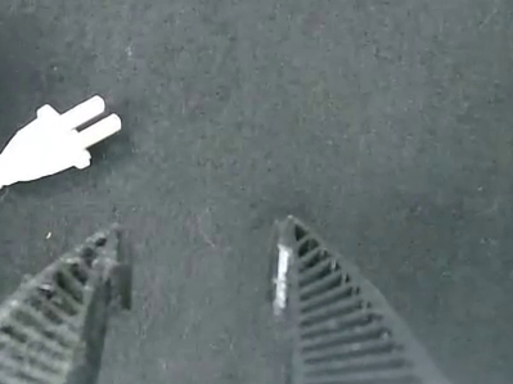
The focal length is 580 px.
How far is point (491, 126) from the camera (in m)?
0.196
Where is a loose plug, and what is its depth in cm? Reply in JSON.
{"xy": [45, 148], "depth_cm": 17.4}
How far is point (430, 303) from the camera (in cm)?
18.9
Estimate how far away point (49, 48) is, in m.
0.194
